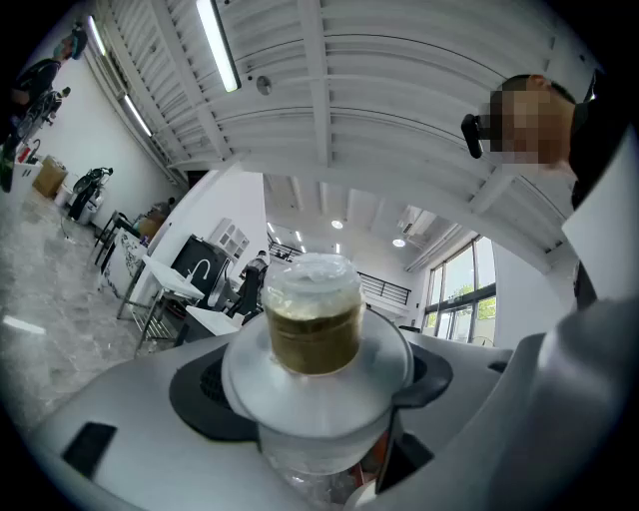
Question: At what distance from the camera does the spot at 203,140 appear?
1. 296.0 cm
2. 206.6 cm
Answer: 2

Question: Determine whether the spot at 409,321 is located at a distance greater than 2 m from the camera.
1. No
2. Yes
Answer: 2

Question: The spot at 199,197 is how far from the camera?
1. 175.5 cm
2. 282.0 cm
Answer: 1

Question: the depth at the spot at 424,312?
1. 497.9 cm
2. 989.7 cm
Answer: 1

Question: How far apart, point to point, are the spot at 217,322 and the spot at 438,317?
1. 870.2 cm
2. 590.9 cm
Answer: 2

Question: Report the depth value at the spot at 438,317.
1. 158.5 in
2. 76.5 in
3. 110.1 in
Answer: 1

